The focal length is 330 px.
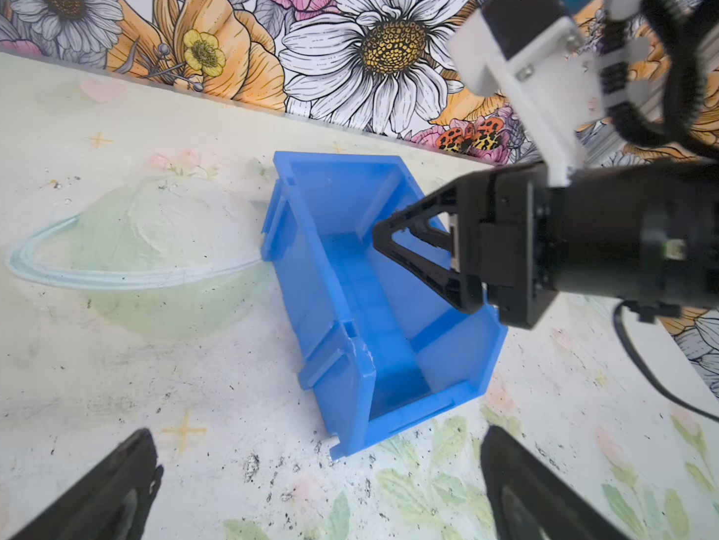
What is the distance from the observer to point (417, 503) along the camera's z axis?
30.5 cm

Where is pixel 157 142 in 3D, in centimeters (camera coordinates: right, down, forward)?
(-25.6, -15.1, 38.8)

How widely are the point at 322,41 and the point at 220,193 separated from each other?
280 mm

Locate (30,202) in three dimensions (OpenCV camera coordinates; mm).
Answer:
(-318, -61, 284)

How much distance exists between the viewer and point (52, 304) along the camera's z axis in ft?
0.827

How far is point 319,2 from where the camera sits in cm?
44.8

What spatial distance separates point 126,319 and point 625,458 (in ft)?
1.867

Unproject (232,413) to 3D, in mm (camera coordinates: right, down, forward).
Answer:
(-109, 113, 273)

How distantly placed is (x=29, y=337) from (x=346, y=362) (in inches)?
9.80

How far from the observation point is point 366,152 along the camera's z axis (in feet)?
1.863

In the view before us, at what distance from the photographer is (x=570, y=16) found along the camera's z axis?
149 millimetres

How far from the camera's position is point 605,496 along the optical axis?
0.399 m

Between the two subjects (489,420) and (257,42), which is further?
(257,42)

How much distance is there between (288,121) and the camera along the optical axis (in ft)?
1.714

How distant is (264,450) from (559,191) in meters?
0.264

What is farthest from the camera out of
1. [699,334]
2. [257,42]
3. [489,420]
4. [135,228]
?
[699,334]

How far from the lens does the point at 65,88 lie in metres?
0.370

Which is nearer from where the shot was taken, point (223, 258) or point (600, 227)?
point (600, 227)

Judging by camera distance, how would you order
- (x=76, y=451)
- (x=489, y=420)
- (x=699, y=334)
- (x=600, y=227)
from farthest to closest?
1. (x=699, y=334)
2. (x=489, y=420)
3. (x=76, y=451)
4. (x=600, y=227)

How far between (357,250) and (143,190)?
260 millimetres

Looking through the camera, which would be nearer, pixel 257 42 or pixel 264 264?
pixel 264 264

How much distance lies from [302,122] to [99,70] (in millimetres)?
305

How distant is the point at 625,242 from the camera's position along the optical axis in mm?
148
